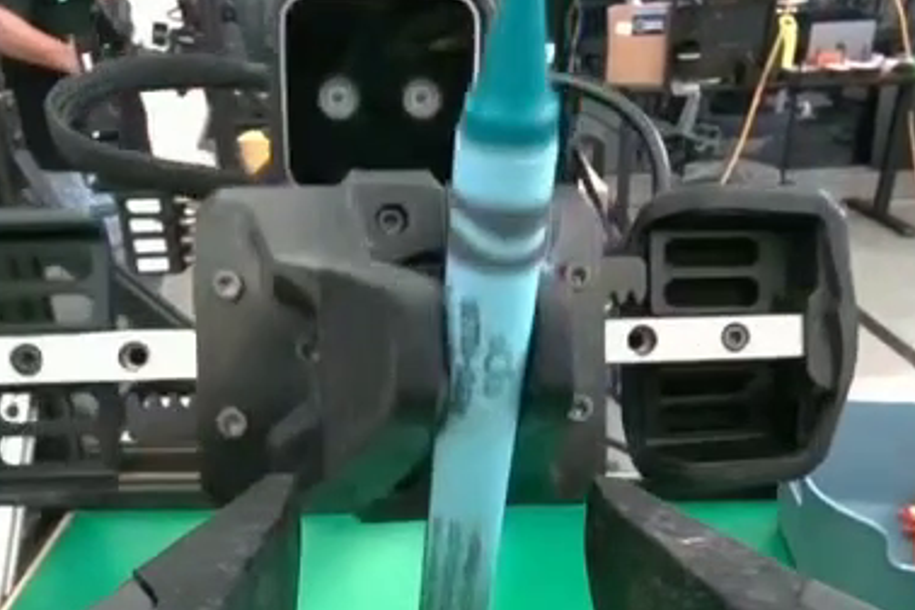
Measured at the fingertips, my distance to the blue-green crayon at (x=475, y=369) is 3.4 centimetres.
